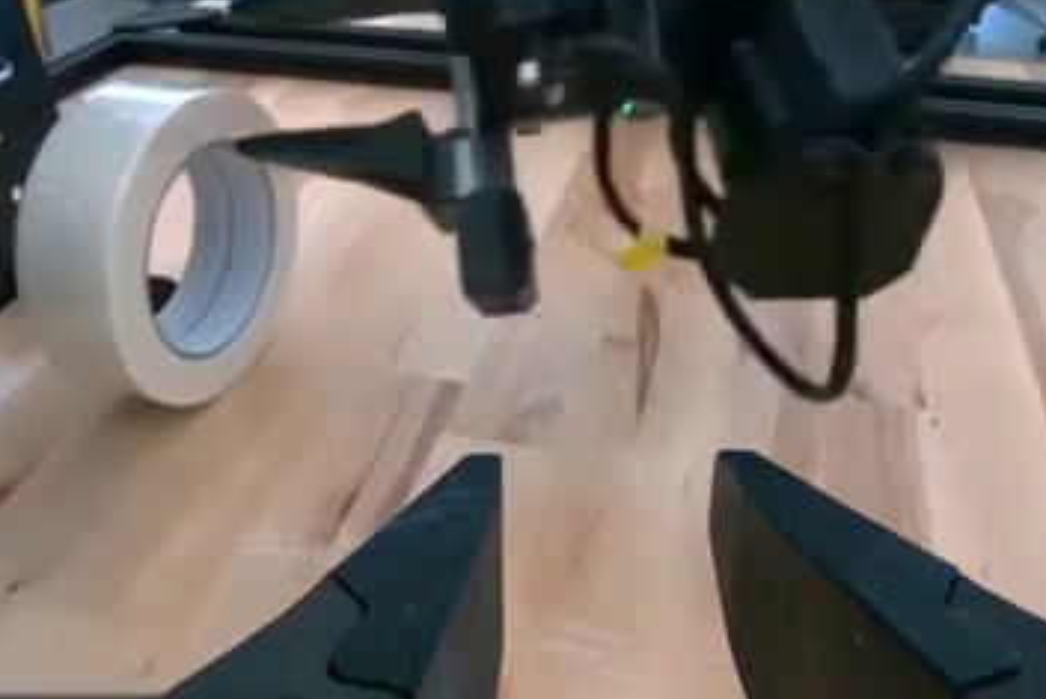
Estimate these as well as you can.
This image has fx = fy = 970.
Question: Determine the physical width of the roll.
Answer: 103 mm.

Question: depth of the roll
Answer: 310 mm.

